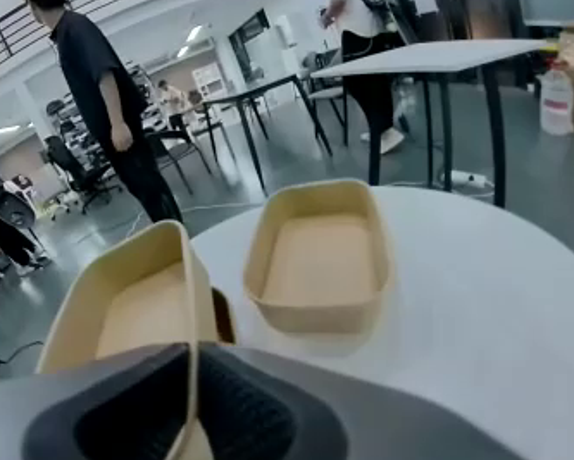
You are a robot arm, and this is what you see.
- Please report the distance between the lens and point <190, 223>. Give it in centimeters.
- approximately 183.3 cm
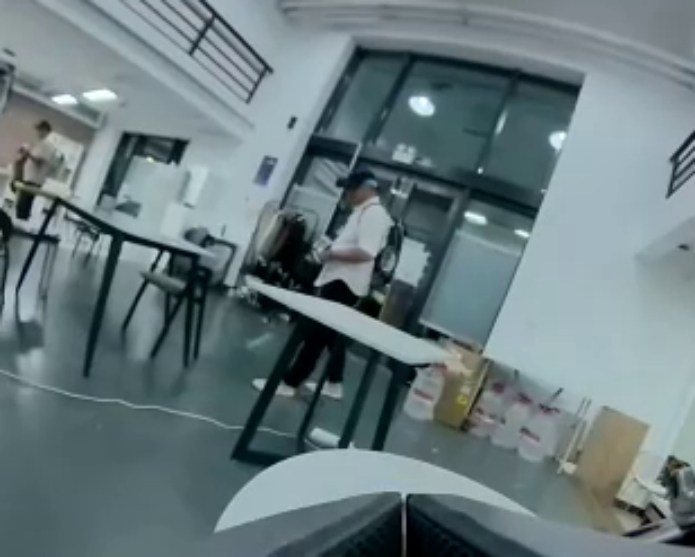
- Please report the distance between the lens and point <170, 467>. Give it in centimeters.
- approximately 110.2 cm
